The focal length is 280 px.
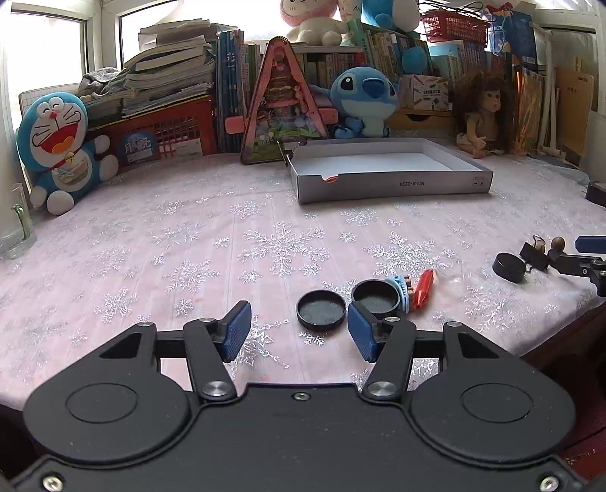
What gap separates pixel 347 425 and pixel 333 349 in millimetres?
119

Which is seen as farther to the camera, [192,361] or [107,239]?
[107,239]

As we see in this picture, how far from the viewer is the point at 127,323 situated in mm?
180

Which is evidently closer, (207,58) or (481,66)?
(207,58)

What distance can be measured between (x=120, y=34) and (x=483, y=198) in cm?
105.6

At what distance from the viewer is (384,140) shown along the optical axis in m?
0.536

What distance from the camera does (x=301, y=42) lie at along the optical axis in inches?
21.86

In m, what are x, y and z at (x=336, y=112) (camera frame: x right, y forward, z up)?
(0.074, 0.549, 0.265)

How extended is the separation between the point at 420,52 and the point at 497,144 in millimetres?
314

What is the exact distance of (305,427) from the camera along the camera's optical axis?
49 mm

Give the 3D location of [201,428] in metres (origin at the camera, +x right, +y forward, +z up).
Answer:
(-0.021, 0.046, -0.039)

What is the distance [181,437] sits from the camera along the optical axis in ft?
0.139

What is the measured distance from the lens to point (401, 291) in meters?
0.182

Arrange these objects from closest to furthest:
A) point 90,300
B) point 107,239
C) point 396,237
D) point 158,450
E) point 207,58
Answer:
point 158,450
point 90,300
point 396,237
point 107,239
point 207,58

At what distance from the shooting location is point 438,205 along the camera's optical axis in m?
0.328

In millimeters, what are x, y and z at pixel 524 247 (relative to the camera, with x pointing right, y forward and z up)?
(231, 226, -9)

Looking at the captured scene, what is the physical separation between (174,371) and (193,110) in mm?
552

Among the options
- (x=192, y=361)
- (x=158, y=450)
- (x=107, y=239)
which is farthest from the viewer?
(x=107, y=239)

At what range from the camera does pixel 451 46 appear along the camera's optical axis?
0.587 meters

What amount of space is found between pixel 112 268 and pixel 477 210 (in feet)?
1.422

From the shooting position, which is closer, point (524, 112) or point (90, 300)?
point (90, 300)

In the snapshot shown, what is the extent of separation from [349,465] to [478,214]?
35.5 centimetres

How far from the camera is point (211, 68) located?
1.649 ft
